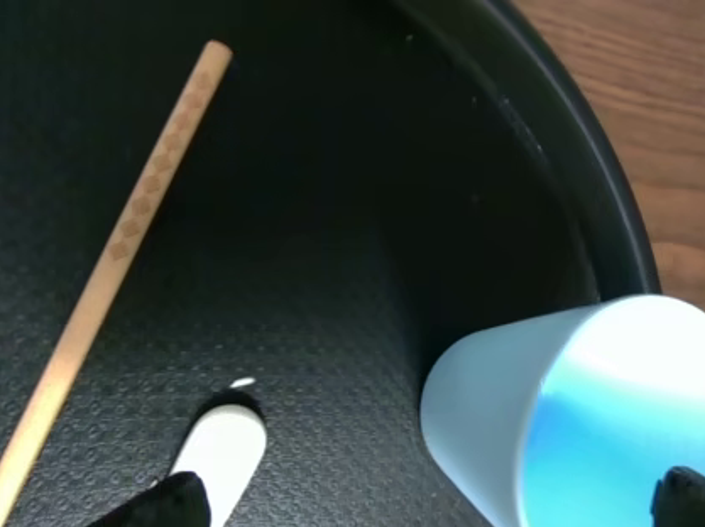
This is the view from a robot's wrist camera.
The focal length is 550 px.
How far ahead of the fingertips is the shallow black tray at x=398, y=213, measured along the gripper's pointing direction? (Unit: inches) Round it. Leave out the unit.

5

Left or right: where is the shallow black tray relative to the jaws?

left

